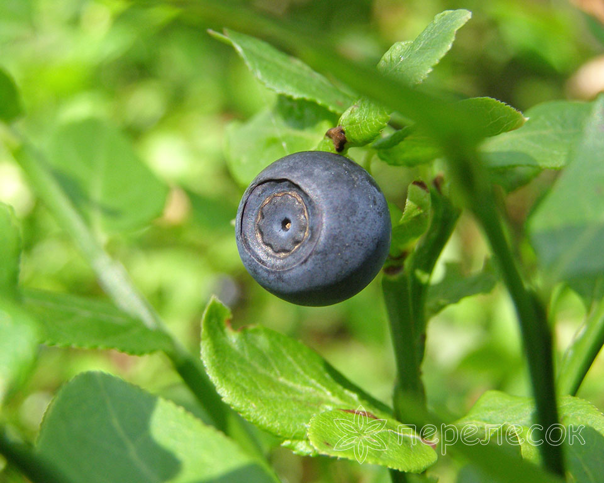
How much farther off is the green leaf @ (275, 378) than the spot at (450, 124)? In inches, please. The green leaf @ (275, 378) is 0.9 in farther back.
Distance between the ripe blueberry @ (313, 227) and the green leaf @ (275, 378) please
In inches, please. That's roughly 0.4 in.
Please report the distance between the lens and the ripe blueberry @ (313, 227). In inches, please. About 1.9 in.
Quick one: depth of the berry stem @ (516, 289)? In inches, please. Around 1.4 in.
